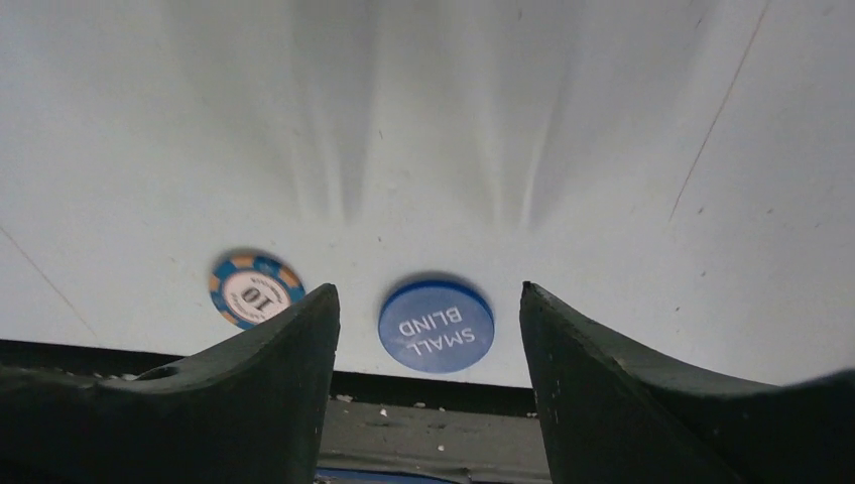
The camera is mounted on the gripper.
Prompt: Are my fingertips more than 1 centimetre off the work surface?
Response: Yes

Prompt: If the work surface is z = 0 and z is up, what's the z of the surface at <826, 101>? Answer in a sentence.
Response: It's 0.0 centimetres up.

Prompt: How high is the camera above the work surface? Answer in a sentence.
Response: The camera is at 14.0 centimetres.

